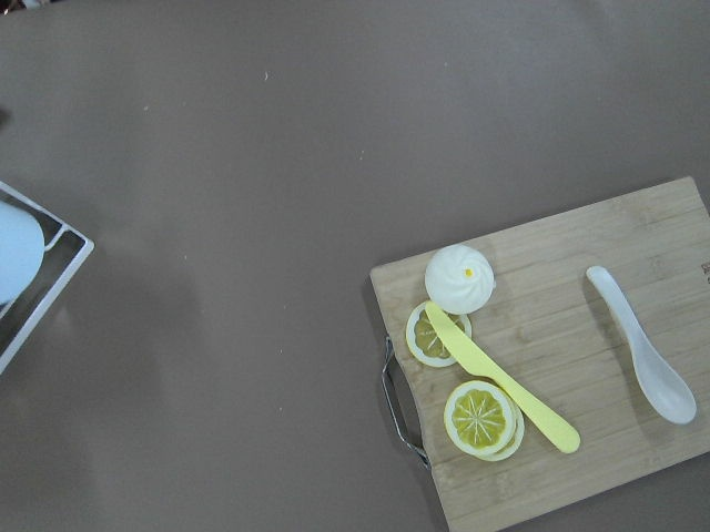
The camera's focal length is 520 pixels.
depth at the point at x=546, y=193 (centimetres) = 51.7
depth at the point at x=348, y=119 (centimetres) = 53.6
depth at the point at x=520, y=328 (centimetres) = 45.8
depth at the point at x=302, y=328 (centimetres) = 48.2
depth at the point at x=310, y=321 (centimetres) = 48.4
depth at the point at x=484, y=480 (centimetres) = 41.8
